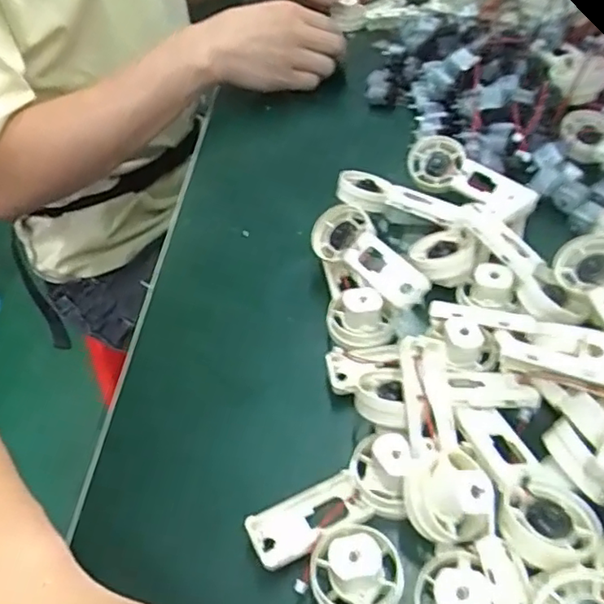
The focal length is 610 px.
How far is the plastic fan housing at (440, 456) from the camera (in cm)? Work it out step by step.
Endpoints: (438, 344), (442, 545)
Physical size ≈ 9.2 cm
Size in pixels = sqrt((442 - 438)^2 + (545 - 344)^2) = 201 px
Distance from the camera = focal length * physical size / size in pixels = 610 * 9.2 / 201 = 27.9 cm
